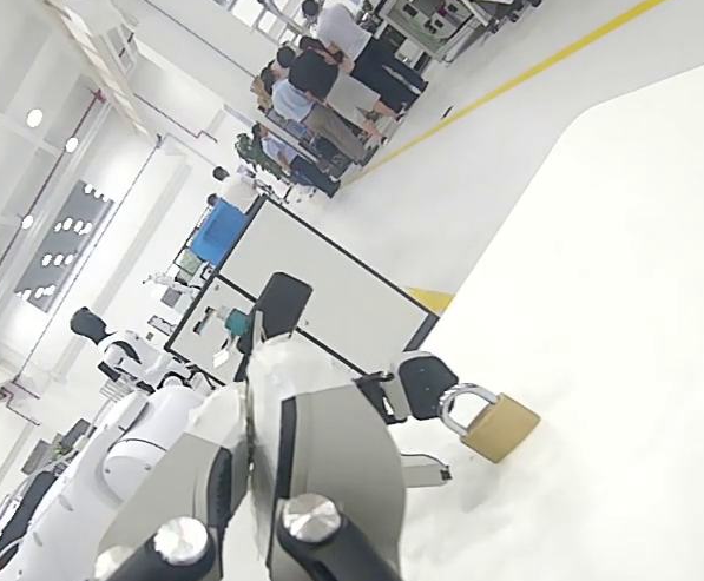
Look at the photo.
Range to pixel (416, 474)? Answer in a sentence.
Pixel (416, 474) appears at a camera distance of 0.409 m.
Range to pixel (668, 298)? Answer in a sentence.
Pixel (668, 298) appears at a camera distance of 0.381 m.
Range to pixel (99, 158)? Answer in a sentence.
Pixel (99, 158) appears at a camera distance of 5.505 m.
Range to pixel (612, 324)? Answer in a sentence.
Pixel (612, 324) appears at a camera distance of 0.408 m.
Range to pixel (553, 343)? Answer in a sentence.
Pixel (553, 343) appears at a camera distance of 0.449 m.
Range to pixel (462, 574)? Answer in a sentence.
Pixel (462, 574) appears at a camera distance of 0.361 m.
